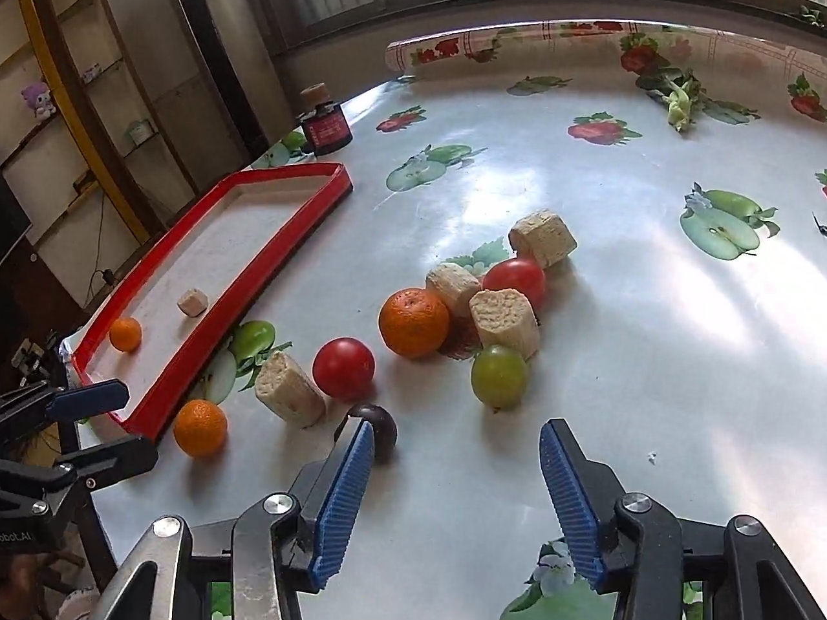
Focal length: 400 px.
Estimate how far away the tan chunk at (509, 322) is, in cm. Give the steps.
True span: about 2.7 cm
Endpoints: (477, 332), (534, 316)
Apparent span = sqrt((534 - 477)^2 + (332 - 316)^2) = 59 px
Depth = focal length * true span / apparent span = 400 * 2.7 / 59 = 18.3 cm
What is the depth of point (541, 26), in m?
0.441
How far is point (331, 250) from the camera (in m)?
0.306
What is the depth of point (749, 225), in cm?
22.3
